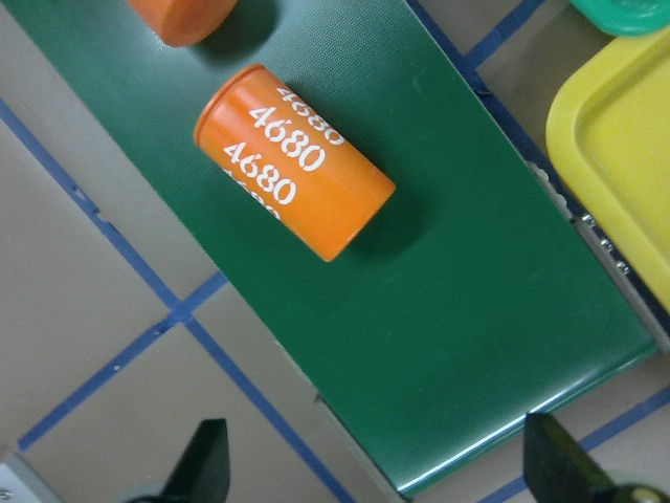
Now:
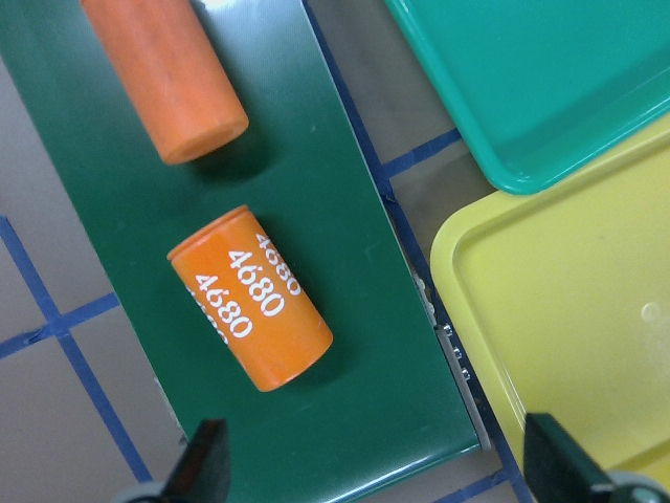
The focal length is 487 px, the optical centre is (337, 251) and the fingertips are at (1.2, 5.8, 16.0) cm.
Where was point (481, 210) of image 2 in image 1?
[599, 67]
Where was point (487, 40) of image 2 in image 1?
out of view
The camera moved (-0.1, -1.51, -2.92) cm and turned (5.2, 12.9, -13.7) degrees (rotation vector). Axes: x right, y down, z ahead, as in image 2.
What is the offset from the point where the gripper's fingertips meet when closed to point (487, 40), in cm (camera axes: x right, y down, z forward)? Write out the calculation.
In image 1: out of view, so can't triangulate
Depth ~ 31.5 cm
Right of the camera = (x - centre x) * depth / focal length = (487 - 337) * 31.5 / 487 = 9.7 cm
Down from the camera = (y - centre y) * depth / focal length = (40 - 251) * 31.5 / 487 = -13.6 cm
Offset = (right, down, depth) - fingertips = (9.7, -13.6, 31.5) - (1.2, 5.8, 16.0) = (8.5, -19.4, 15.5) cm
Between the fingers? no
